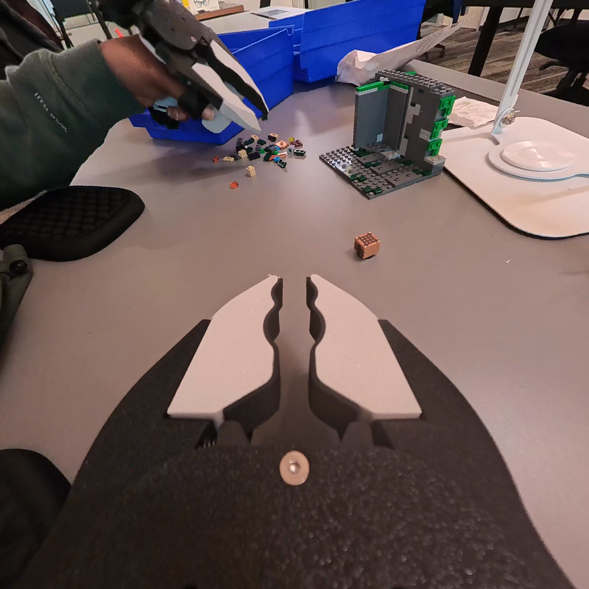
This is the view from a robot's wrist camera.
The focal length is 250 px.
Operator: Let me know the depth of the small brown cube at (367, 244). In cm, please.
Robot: 21.2
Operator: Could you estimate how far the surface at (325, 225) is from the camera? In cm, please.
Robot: 25.9
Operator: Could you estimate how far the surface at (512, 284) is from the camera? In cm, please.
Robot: 18.8
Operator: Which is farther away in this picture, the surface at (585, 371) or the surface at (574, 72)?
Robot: surface at (574, 72)
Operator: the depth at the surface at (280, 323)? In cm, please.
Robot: 19.3
